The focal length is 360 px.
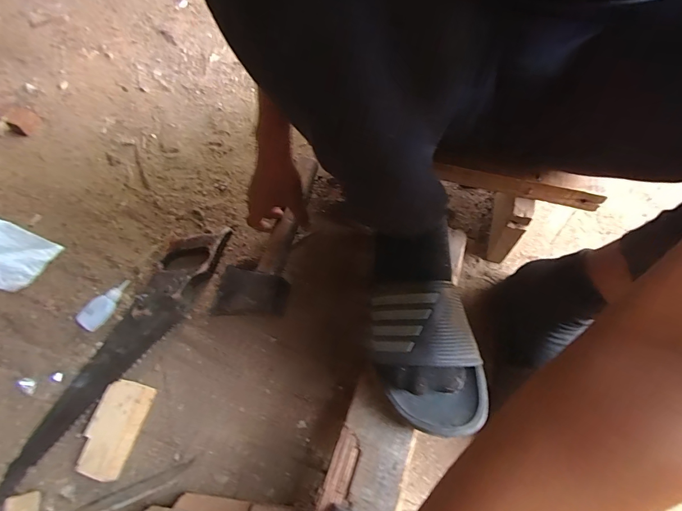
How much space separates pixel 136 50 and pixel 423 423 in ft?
3.29

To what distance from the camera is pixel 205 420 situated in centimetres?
44.3

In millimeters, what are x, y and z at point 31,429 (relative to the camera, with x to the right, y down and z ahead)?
(-384, 216, 442)

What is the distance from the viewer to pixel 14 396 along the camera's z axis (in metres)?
0.45

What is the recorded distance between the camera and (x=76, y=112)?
73.1 cm

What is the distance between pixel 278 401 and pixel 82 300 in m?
0.33

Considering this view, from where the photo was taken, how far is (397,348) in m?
0.34

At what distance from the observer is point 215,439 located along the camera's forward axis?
1.422ft

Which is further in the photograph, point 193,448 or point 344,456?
point 193,448

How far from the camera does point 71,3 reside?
1.00 metres

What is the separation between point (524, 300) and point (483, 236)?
0.396ft

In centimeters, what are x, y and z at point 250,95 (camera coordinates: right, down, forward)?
(-18.7, -33.1, 73.5)

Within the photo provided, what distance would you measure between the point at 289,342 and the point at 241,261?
150mm

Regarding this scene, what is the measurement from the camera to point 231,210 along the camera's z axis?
0.60 metres

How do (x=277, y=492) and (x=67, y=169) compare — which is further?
(x=67, y=169)

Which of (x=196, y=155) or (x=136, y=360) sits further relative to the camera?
(x=196, y=155)

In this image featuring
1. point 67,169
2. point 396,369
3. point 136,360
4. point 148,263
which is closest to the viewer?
point 396,369

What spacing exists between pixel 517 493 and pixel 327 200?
1.559 ft

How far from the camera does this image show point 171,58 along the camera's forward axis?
836 millimetres

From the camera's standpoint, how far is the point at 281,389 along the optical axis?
0.45 m

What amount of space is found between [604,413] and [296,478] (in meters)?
0.36

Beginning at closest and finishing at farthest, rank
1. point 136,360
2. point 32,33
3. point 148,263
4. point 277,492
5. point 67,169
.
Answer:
1. point 277,492
2. point 136,360
3. point 148,263
4. point 67,169
5. point 32,33

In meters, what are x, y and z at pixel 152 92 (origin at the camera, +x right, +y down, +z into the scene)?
(-0.410, -0.355, 0.776)
